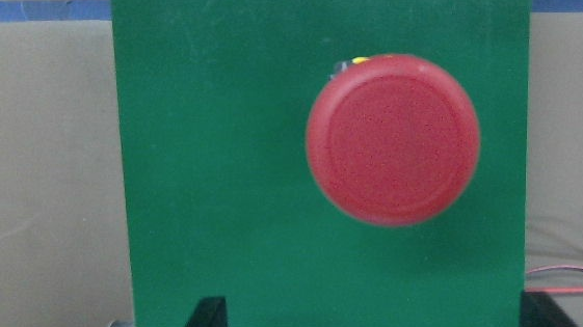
| viewer distance to the red button at 393,133 | 152 mm |
| the red button at 393,133 sideways distance from gripper | 7 mm to the right |
